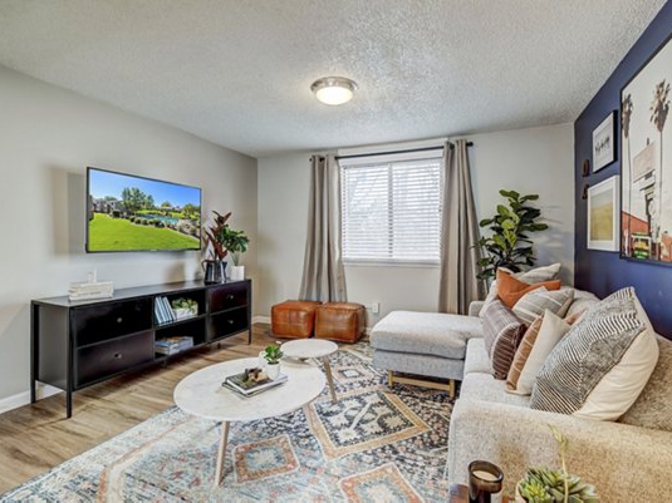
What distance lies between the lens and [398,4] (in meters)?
1.80

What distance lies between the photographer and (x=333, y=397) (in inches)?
101

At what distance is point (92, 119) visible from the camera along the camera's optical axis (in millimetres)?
2987

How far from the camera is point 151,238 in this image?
3.38 m

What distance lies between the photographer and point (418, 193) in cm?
426

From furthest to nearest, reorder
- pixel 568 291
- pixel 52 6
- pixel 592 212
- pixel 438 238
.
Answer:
pixel 438 238, pixel 592 212, pixel 568 291, pixel 52 6

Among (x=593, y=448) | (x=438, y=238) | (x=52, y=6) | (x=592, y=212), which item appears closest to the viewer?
(x=593, y=448)

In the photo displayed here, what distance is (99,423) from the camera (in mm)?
2286

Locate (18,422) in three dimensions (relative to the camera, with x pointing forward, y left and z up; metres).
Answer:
(2.30, 2.12, -1.14)

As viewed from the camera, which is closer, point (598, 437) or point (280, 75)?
point (598, 437)

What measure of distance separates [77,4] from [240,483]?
258 centimetres

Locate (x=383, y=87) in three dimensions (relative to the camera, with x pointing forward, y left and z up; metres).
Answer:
(2.75, -0.38, 1.30)

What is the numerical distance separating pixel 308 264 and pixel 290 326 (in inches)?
34.9

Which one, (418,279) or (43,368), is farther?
(418,279)

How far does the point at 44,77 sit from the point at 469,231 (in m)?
4.07

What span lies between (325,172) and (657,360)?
3.90 meters

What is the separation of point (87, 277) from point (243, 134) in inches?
84.6

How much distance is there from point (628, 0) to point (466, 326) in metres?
2.27

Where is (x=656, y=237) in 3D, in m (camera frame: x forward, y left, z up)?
(1.80, -1.64, 0.07)

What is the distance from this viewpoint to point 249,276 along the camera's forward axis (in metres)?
5.03

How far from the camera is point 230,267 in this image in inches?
175

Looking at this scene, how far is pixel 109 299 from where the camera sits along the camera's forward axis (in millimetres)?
2646

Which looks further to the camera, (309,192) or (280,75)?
(309,192)
